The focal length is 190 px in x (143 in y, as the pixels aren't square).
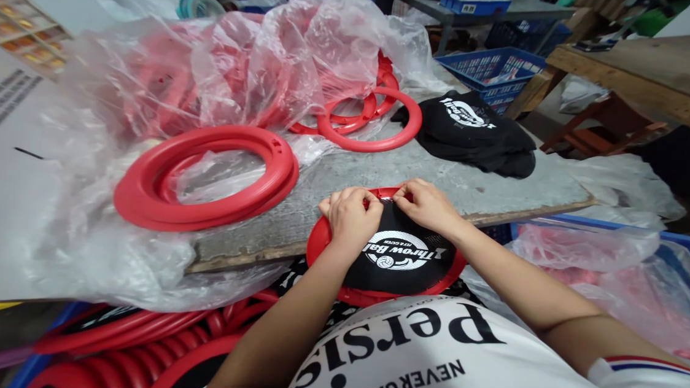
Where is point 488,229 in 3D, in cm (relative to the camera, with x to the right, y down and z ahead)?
(61.3, 20.3, 73.2)

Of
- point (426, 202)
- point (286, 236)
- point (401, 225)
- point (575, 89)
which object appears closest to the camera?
point (426, 202)

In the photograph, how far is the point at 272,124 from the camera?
50.7 cm

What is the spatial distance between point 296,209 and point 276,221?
48mm

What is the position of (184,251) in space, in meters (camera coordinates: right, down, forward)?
(-0.257, 0.125, 0.372)

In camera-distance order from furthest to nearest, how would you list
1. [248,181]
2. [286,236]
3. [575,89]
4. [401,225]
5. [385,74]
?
[575,89]
[385,74]
[248,181]
[286,236]
[401,225]

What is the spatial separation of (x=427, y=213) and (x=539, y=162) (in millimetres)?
433

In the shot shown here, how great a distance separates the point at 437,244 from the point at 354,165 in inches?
11.79

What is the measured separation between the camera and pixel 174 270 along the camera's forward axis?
36.5cm

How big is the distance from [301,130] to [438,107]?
383 millimetres

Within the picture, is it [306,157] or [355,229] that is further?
[306,157]

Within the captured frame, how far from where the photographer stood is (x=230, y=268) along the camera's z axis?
0.447 metres

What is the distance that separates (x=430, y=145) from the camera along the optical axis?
461 mm

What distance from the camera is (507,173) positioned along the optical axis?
0.385 m

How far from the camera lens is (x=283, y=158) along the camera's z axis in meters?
0.416

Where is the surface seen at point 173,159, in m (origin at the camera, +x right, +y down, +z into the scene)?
(-0.359, -0.098, 0.491)

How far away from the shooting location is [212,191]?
0.480m

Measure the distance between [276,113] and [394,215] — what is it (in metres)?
0.421

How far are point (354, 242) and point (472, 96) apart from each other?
0.593m

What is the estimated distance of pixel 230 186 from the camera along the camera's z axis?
47.8 cm

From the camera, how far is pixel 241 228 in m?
0.427

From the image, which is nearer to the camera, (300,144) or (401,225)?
(401,225)

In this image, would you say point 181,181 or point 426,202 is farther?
point 181,181
